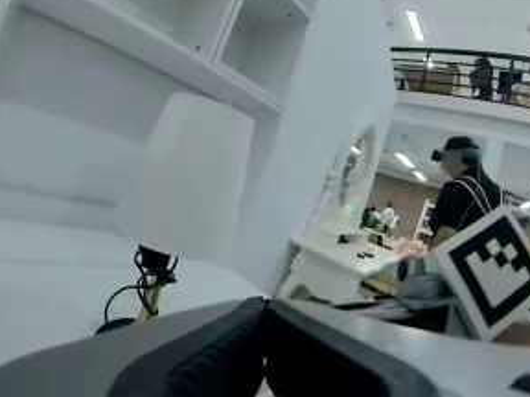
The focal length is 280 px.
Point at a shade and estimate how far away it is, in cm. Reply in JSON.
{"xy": [181, 201], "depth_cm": 28.5}
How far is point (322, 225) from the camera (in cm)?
166.4
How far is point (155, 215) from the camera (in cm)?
27.9
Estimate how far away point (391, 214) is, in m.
5.51
